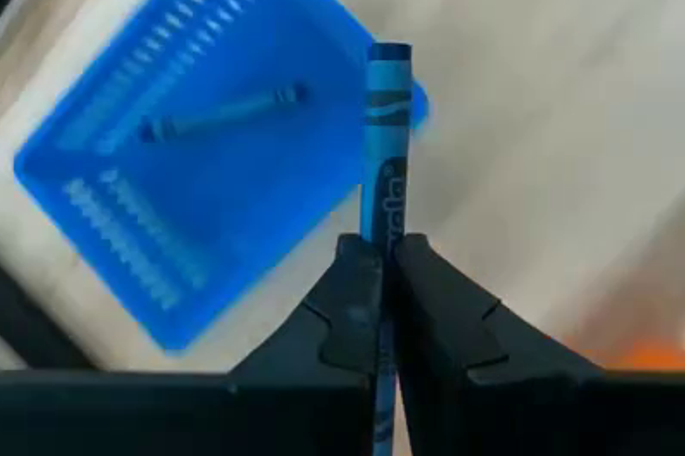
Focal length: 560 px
- true width of the blue basket (centimetres): 15.3
- viewer distance to the blue basket (centimetres): 28.8
